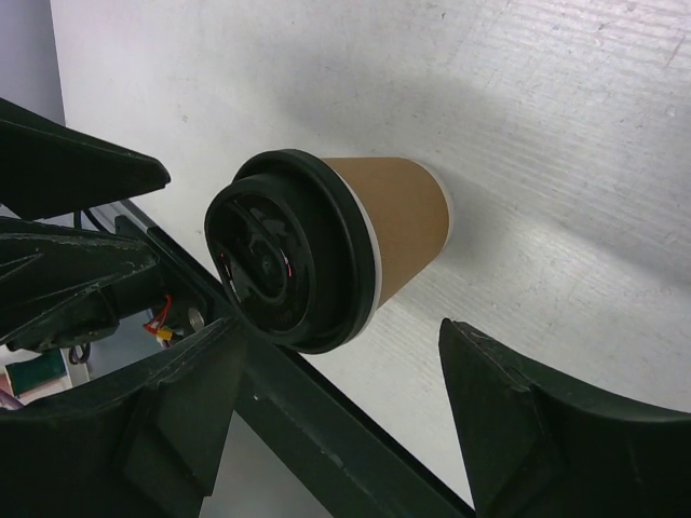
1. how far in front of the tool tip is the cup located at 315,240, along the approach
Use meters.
Approx. 0.021 meters.
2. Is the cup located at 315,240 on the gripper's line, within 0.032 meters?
Yes
